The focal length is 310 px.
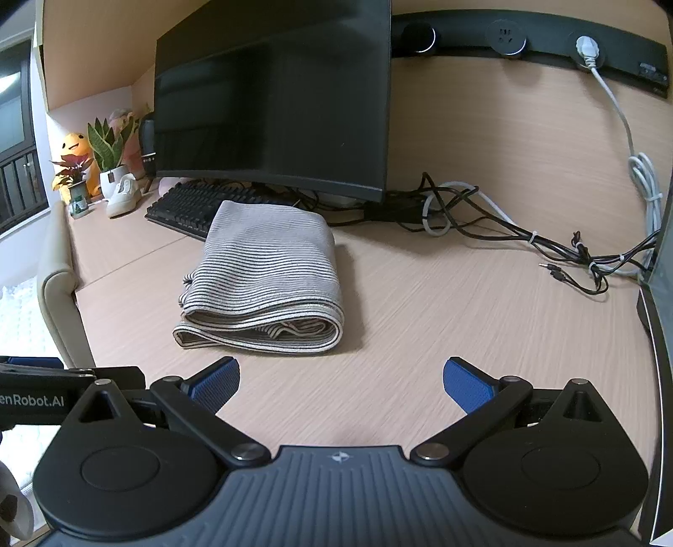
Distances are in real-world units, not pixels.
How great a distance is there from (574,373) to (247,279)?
31.5 centimetres

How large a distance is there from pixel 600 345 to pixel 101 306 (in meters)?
0.607

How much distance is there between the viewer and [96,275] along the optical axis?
16.24 inches

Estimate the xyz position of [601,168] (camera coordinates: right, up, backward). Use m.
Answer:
(0.364, 0.171, -0.306)

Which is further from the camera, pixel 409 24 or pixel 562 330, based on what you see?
pixel 409 24

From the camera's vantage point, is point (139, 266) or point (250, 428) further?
point (139, 266)

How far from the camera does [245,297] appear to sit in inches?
10.47

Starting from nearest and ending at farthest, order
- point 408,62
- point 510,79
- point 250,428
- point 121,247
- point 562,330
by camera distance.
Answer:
point 250,428 → point 562,330 → point 510,79 → point 408,62 → point 121,247

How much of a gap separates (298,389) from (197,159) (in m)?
0.537

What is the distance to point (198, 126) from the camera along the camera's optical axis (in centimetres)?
51.5

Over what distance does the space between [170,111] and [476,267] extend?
2.355ft

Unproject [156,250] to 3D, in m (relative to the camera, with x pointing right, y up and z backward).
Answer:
(-0.326, 0.068, -0.477)

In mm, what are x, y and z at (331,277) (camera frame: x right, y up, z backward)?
(-11, 12, -302)

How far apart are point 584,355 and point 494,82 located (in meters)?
0.388

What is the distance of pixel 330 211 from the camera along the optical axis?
1.815ft

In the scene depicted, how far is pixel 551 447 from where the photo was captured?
50mm

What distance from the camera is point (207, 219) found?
1.617 ft

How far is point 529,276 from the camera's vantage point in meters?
0.358

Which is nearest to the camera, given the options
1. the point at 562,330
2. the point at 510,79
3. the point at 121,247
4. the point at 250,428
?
the point at 250,428

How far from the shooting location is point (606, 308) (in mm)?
288

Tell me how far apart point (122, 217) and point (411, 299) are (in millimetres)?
781

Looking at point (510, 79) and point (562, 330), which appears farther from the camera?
point (510, 79)

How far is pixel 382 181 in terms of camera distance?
1.085 ft
